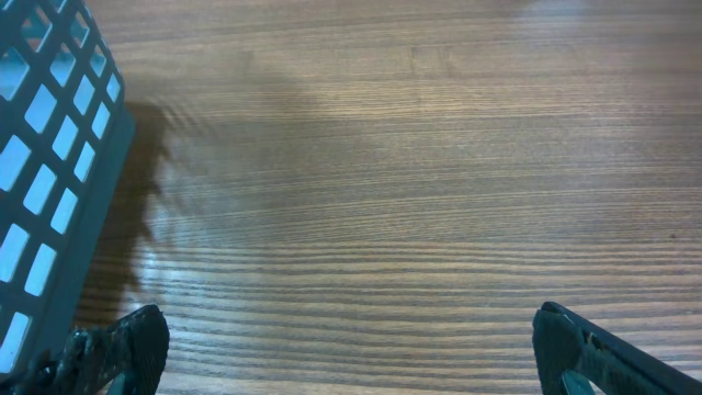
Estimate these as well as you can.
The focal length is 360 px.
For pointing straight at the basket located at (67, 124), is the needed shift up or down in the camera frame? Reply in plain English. Nudge it up.
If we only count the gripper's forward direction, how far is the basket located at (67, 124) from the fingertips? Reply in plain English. About 135 mm.
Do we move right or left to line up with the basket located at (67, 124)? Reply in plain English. The basket located at (67, 124)? left.
